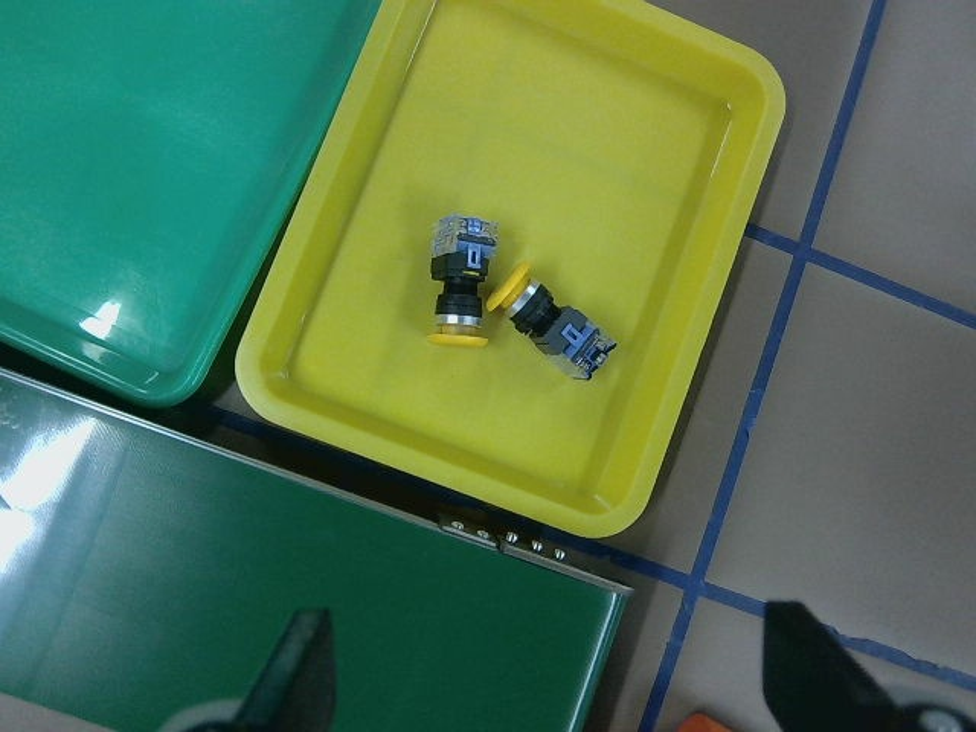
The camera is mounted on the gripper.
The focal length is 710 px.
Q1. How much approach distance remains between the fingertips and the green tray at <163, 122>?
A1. approx. 12.1 inches

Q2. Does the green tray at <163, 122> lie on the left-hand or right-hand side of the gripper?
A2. left

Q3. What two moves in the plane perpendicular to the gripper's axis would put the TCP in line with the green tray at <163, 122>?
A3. left 8.6 inches, then up 7.0 inches

